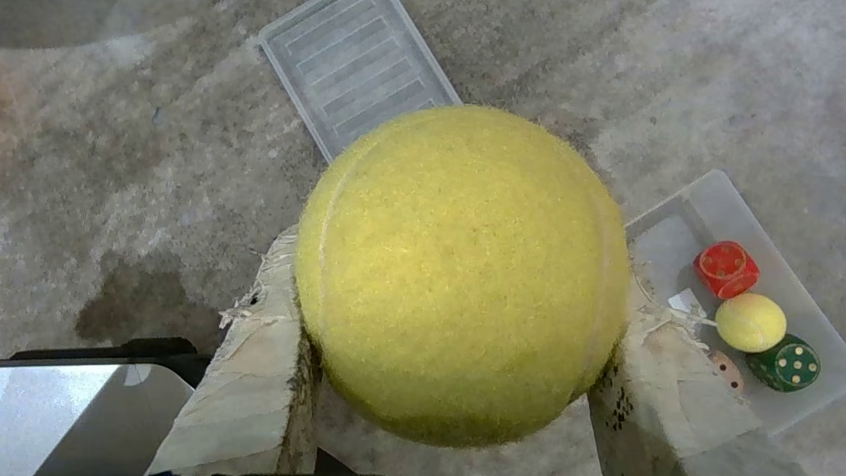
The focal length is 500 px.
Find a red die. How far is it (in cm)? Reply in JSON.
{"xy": [726, 268], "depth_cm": 54.8}
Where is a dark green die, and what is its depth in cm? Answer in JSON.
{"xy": [785, 363], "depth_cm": 53.9}
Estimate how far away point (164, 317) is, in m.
0.648
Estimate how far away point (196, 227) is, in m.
0.652
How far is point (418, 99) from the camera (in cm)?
63.7
